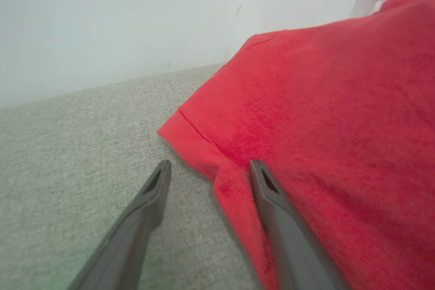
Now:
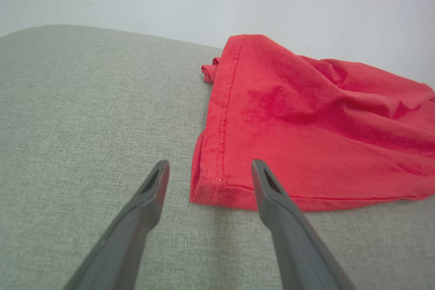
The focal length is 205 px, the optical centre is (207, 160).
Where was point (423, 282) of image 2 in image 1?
out of view
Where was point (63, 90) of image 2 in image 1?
out of view
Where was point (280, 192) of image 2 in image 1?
on the gripper
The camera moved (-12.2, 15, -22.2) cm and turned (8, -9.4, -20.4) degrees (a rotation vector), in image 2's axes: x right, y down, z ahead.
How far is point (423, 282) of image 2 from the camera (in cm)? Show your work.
Match in image 1: out of view, so can't triangulate
Estimated depth ≈ 13.3 cm
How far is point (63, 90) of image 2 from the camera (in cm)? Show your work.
Match in image 1: out of view, so can't triangulate
Estimated depth ≈ 19.1 cm
